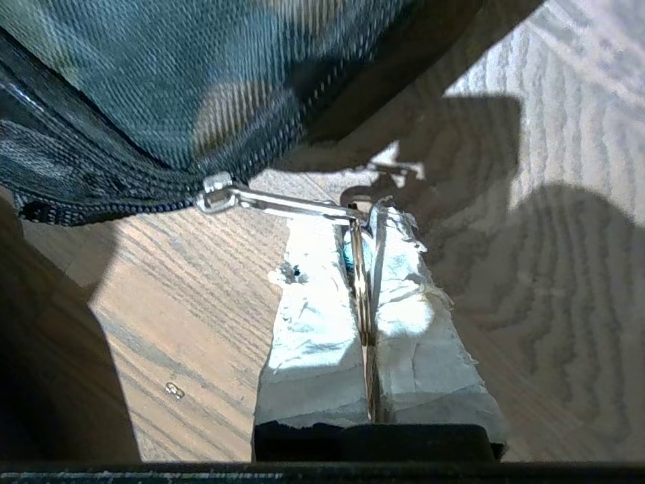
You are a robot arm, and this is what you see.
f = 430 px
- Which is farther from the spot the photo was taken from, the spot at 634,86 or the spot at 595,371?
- The spot at 595,371
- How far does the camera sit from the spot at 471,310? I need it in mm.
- 275 mm
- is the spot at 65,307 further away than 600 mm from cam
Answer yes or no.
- No
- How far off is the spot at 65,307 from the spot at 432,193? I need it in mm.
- 285 mm
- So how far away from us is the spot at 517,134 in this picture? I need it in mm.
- 235 mm
